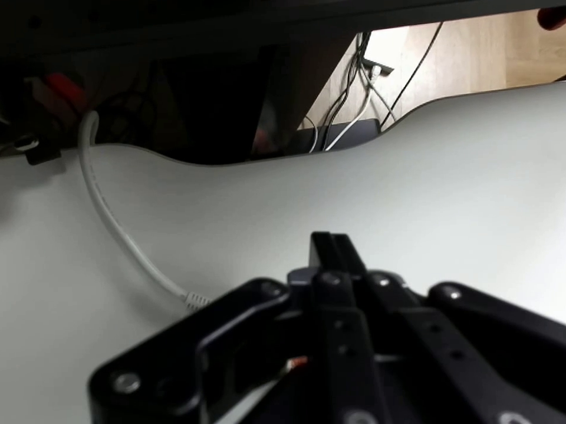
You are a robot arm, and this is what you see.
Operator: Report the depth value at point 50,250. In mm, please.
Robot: approximately 318 mm
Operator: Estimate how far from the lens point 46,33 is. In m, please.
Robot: approximately 0.215 m
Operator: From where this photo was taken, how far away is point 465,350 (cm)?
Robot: approximately 9.3 cm
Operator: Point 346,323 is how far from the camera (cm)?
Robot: approximately 10.0 cm
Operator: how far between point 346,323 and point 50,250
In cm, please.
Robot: approximately 28.9 cm
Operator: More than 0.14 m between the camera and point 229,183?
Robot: yes
